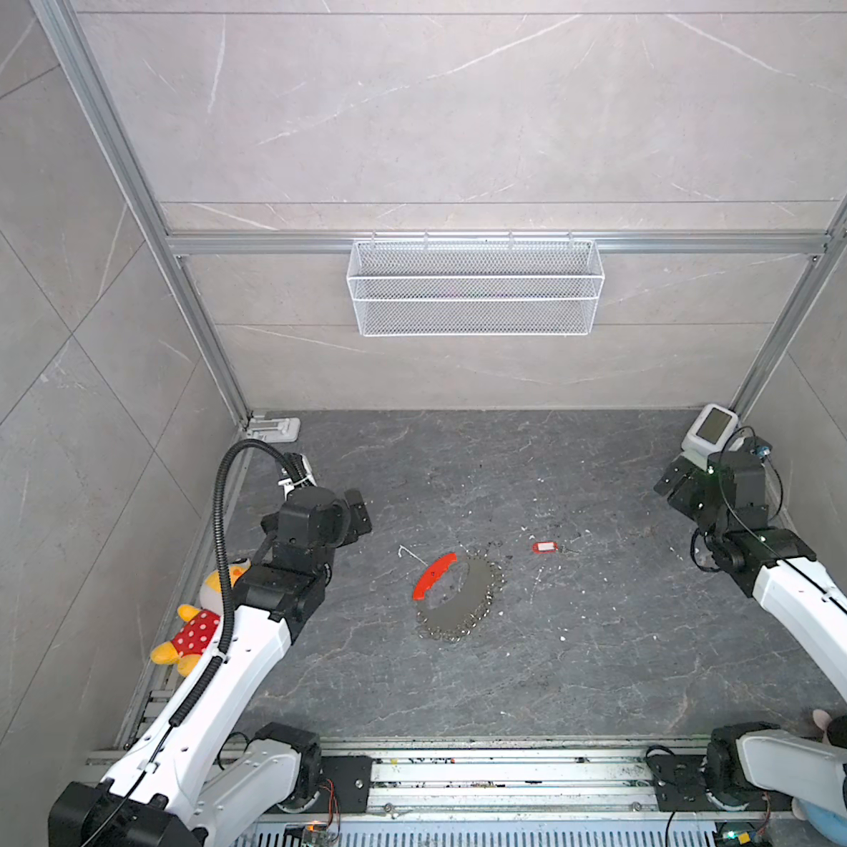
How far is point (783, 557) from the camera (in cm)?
56.7
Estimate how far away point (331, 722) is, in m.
0.806
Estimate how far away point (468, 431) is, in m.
1.207
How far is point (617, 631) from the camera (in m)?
0.904
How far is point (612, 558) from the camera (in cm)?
99.3
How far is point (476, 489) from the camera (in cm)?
109.6
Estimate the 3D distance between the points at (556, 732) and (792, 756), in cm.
33.5
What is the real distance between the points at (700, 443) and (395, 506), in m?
0.668
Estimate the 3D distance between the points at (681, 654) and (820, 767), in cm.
36.2
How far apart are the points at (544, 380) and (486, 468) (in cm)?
25.9
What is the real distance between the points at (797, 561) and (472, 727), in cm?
52.1
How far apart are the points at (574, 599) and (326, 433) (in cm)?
65.2
